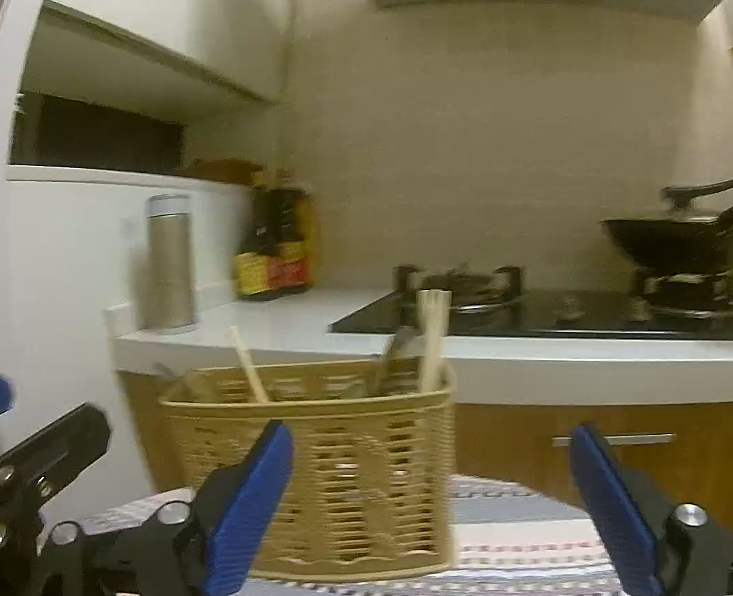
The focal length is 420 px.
Quick one: depth of pixel 482,147 (centimetres)? Just the number.
93.6
How far away from the viewer does pixel 295,523 sit (centimetres)? Just the number.
25.5
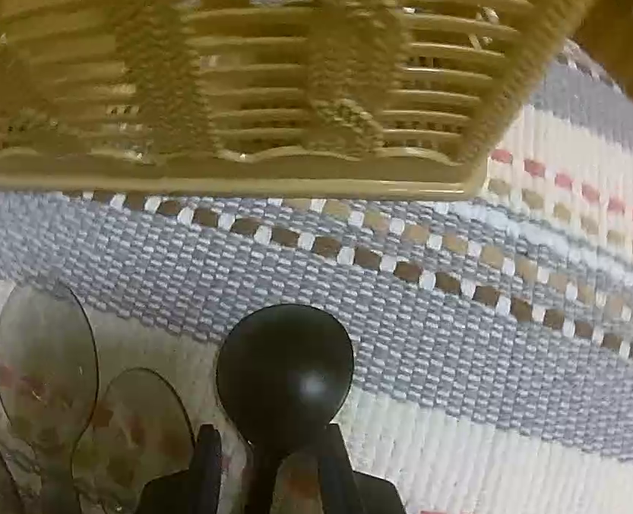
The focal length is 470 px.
Quick one: depth of pixel 96,275 (centimetres)? Just the number.
14.3
How far away from the viewer does pixel 93,406 sit (centimetres)? Just the number.
13.1
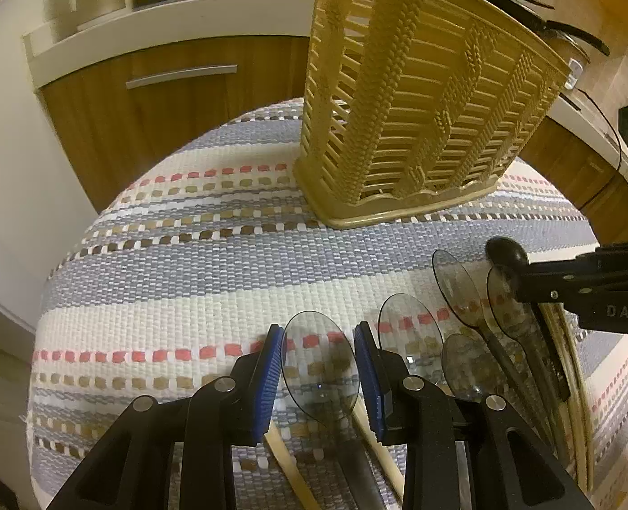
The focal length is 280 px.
Quick one: depth of pixel 314,290 (centimetres)? Just the number.
15.1
How far away from the viewer does pixel 114,350 sit (centimetres)? Just the number.
11.6
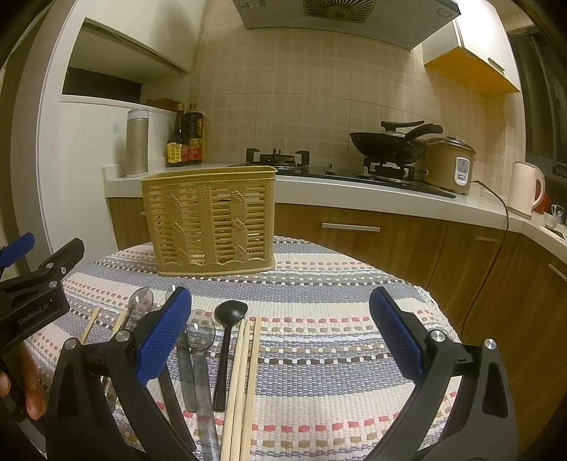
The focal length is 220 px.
Quick one: depth of pixel 152,330 (centimetres)? Just the number.
6.5
How far away from the viewer does pixel 134,170 sit (centimetres)? Just the number.
57.7
